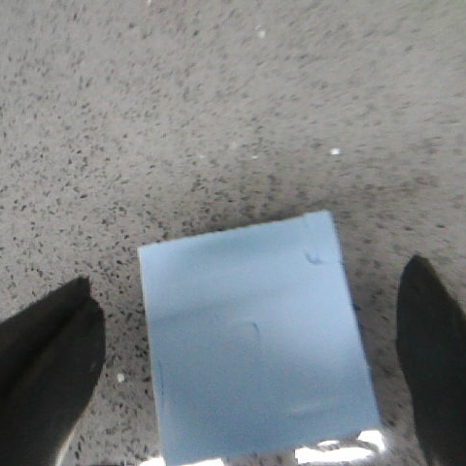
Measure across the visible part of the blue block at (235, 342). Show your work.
Actual size: about 5.8 cm
Edge pixels: (151, 359), (354, 320)
Size in the image = sqrt((354 - 151)^2 + (359 - 320)^2) = 207 px
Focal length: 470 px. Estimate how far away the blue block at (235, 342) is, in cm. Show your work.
Depth = focal length * actual size / size in the image = 470 * 5.8 / 207 = 13.2 cm
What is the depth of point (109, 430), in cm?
18.3
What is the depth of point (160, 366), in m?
0.131
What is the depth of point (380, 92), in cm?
22.0
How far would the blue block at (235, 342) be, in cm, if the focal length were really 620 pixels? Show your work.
Depth = focal length * actual size / size in the image = 620 * 5.8 / 207 = 17.4 cm
